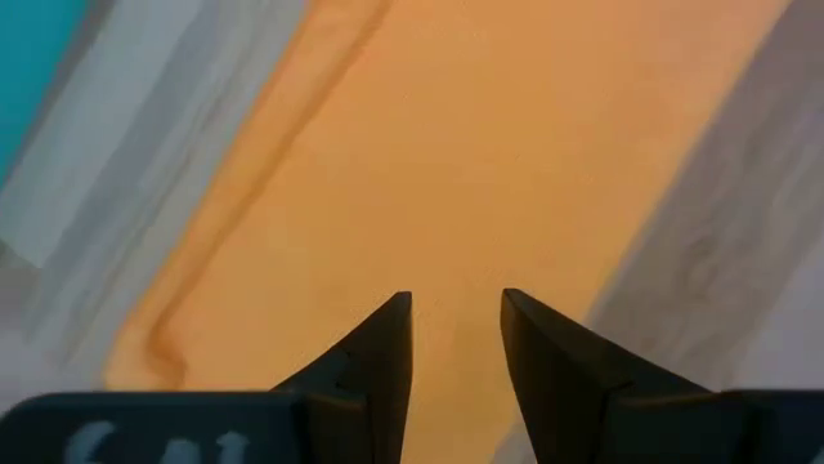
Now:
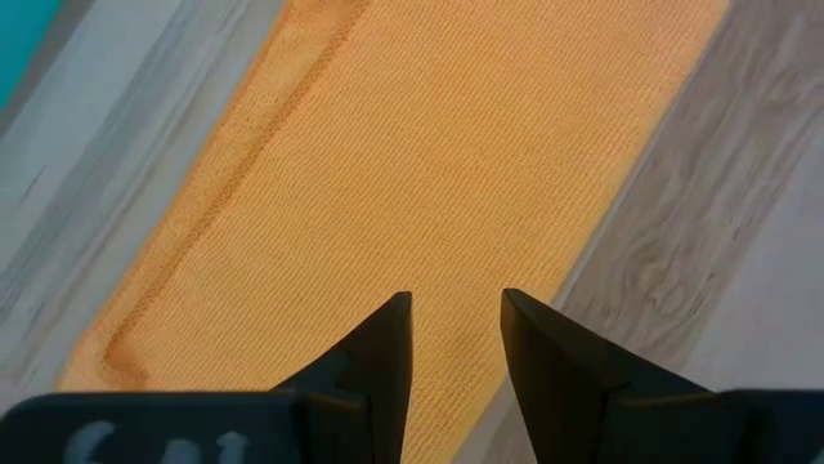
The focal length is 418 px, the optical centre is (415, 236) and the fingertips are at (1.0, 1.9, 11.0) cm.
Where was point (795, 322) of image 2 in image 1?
out of view
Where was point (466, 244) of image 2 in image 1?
[509, 237]
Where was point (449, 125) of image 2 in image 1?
[492, 115]
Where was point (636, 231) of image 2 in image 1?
[688, 227]
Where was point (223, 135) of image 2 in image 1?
[257, 124]
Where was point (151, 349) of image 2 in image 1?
[191, 338]
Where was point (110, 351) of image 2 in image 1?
[151, 339]
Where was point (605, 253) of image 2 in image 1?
[655, 248]
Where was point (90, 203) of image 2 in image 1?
[129, 190]
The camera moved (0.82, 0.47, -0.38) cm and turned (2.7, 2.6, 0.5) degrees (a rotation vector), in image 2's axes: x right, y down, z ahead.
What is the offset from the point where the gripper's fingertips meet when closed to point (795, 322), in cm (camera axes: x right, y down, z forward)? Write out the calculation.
In image 1: out of view, so can't triangulate
Depth by eye ≈ 15.1 cm
Right of the camera ≈ 13.9 cm
Down from the camera ≈ 3.1 cm
Offset = (right, down, depth) - fingertips = (13.9, 3.1, 15.1) - (1.0, 1.9, 11.0) = (12.9, 1.2, 4.1) cm
Would the fingertips close on that exact spot? no
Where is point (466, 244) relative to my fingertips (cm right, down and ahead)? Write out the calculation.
In image 1: (509, 237)
Lens distortion: small
Corrected for the turn = (509, 237) rotated by (-2.7, -2.6, -0.5) degrees = (489, 256)
Shift in x = 489 - 466 = 23 px
Pixels from centre = 489 - 415 = 74 px
Depth = (focal length · move right - pixels from centre · move ahead) / shift = (418 · 0.82 - 74 · (-0.38)) / 23 = (342.76 - (-28.12)) / 23 = 370.88 / 23 = 16.1 cm
Right of the camera = (x - centre x) · depth / focal length = (466 - 415) · 16.1 / 418 = 2.0 cm
Down from the camera = (y - centre y) · depth / focal length = (244 - 236) · 16.1 / 418 = 0.3 cm
Offset = (right, down, depth) - fingertips = (2.0, 0.3, 16.1) - (1.0, 1.9, 11.0) = (1.0, -1.6, 5.1) cm
Would the fingertips close on that exact spot? no
